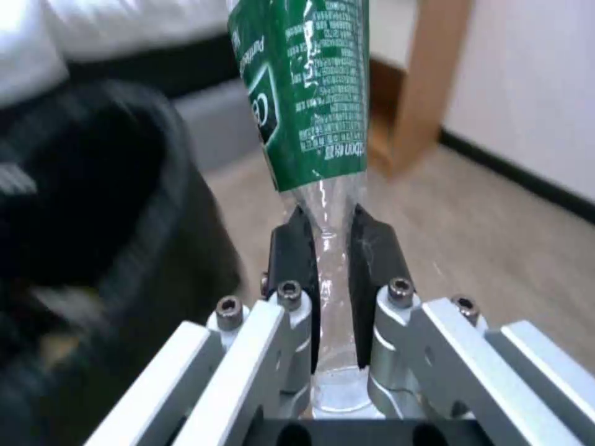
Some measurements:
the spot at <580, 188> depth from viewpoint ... 880 mm.
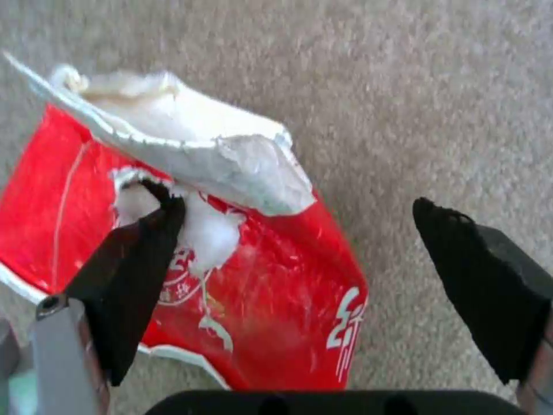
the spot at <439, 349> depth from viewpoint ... 132 mm.
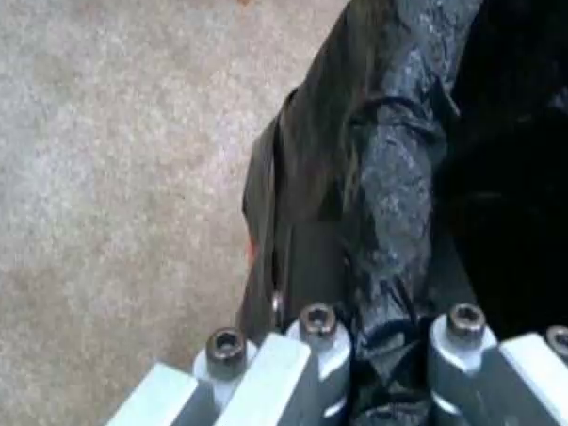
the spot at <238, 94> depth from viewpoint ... 621 mm.
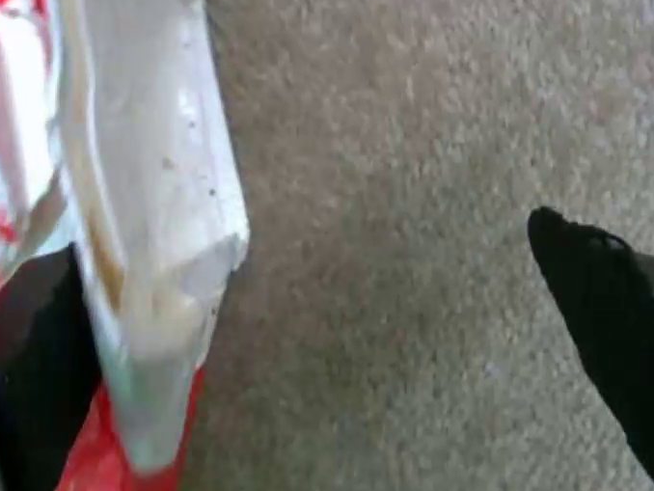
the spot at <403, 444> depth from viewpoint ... 131 mm.
